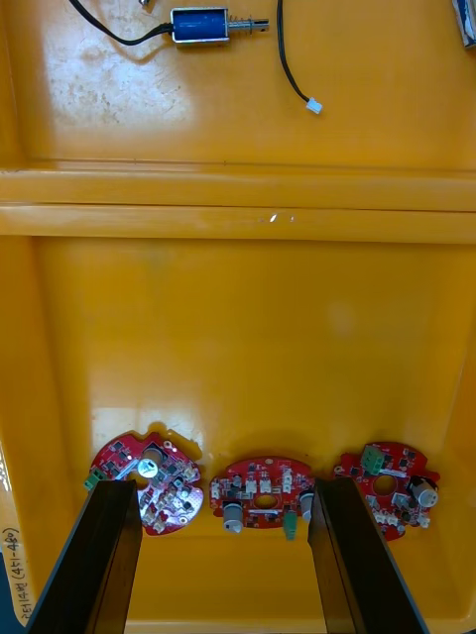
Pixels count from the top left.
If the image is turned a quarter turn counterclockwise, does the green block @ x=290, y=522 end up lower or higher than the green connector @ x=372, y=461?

Lower.

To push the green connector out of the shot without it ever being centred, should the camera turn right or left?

Left.

